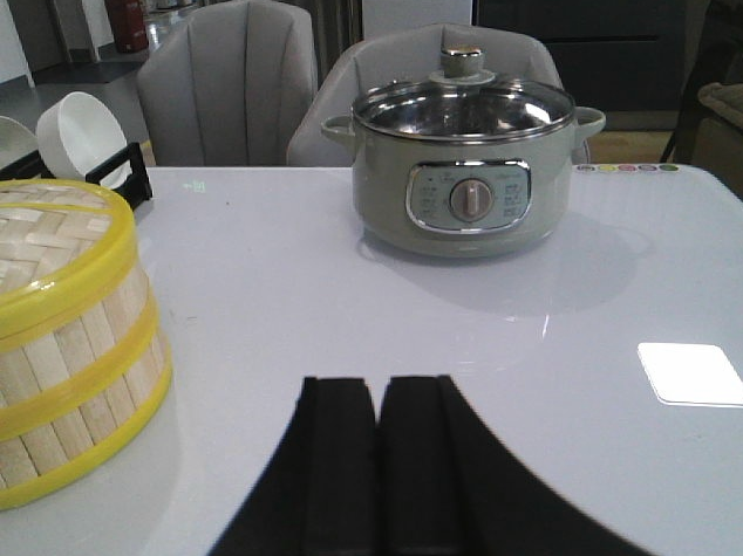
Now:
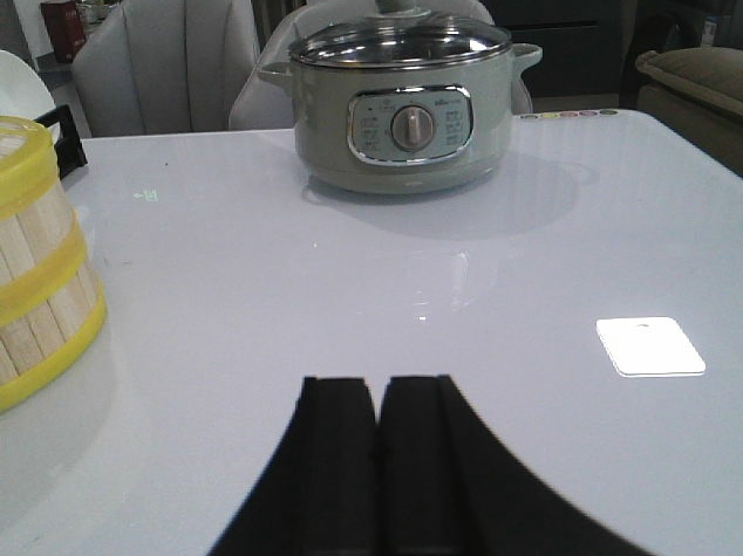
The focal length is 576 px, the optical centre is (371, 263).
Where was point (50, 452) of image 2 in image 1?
[122, 527]
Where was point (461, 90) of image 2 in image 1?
[521, 165]
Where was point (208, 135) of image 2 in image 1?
[266, 170]
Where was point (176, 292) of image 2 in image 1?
[236, 354]
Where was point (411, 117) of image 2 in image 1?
[471, 190]
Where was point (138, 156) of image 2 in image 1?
[201, 191]
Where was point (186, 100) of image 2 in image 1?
[243, 115]
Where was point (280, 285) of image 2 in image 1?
[335, 354]
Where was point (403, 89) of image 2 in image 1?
[463, 162]
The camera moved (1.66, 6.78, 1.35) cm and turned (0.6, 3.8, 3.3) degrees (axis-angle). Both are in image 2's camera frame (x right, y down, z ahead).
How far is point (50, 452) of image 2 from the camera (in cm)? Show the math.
Match in image 1: (122, 527)
Lens distortion: small
Corrected for the turn = (122, 527) rotated by (-0.6, -3.8, -3.3) degrees = (90, 558)
Shift in y = 558 - 452 = 106 px
Pixels from centre = 558 - 263 = 295 px
Depth = (focal length · move down - pixels from centre · move ahead) / shift = (576 · 6.78 - 295 · 1.35) / 106 = (3905.28 - 398.25) / 106 = 3507.03 / 106 = 33.1 cm
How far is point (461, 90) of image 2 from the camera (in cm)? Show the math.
Match in image 1: (521, 165)
Lens distortion: small
Corrected for the turn = (521, 165) rotated by (-0.6, -3.8, -3.3) degrees = (475, 165)
Shift in y = 165 - 90 = 75 px
Pixels from centre = 165 - 263 = -98 px
Depth = (focal length · move down - pixels from centre · move ahead) / shift = (576 · 6.78 - (-98) · 1.35) / 75 = (3905.28 - (-132.3)) / 75 = 4037.58 / 75 = 53.8 cm
